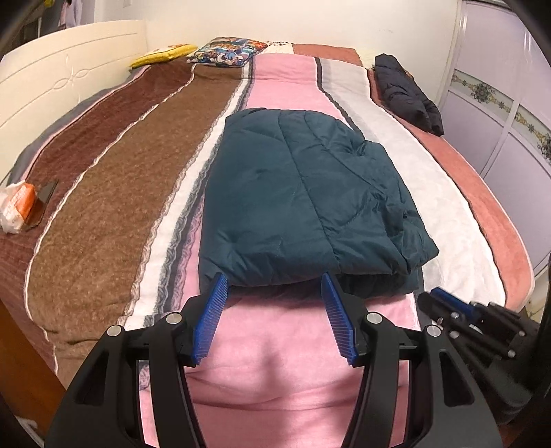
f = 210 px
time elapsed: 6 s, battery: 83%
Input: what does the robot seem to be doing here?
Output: it looks like it's folding a padded garment on a bed.
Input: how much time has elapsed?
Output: 6 seconds have elapsed.
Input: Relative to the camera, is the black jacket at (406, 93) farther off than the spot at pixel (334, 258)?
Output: yep
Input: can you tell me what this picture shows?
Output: a robot's blue-tipped gripper reaches over a bed with a striped cover, where a dark teal padded garment is spread out and a few other items lie near the edges.
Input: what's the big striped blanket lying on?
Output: the bed
